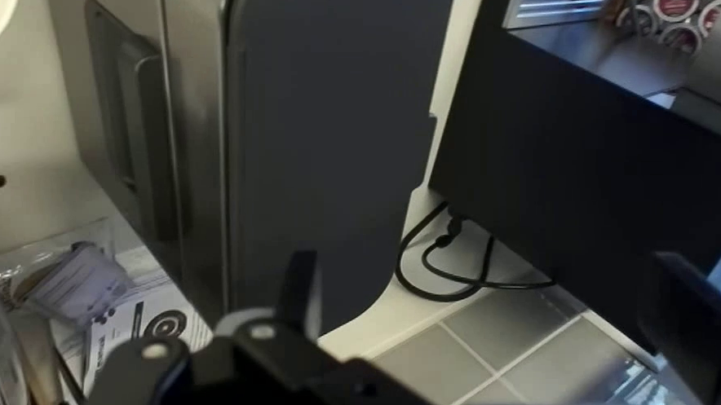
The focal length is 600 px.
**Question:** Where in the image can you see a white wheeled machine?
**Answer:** White wheeled machine not visible

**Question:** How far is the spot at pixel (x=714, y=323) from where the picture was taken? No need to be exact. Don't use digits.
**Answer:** Thirteen centimetres

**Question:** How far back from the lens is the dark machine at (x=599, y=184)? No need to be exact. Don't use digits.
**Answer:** Sixty centimetres

